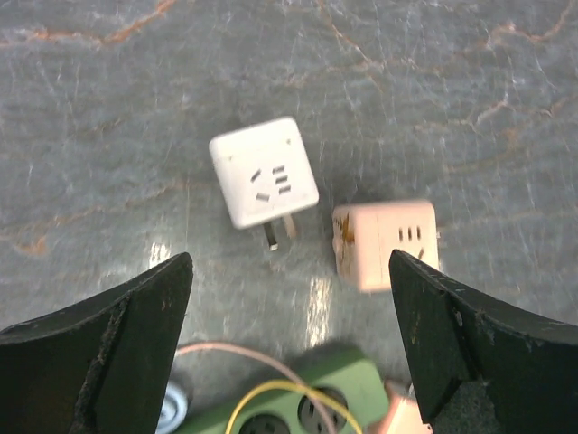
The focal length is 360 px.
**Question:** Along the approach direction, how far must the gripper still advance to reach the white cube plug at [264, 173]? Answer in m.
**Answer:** Roughly 0.078 m

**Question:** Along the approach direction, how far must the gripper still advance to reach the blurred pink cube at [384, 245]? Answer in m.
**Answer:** Roughly 0.051 m

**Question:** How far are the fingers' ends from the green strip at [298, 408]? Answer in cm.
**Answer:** Roughly 15.2 cm

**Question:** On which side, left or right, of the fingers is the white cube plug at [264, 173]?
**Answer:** Left

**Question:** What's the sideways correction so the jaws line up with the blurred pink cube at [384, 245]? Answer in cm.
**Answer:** Right: 6.0 cm

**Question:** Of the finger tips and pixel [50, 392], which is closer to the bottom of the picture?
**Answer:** Pixel [50, 392]

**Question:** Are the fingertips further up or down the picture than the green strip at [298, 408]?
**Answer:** Up

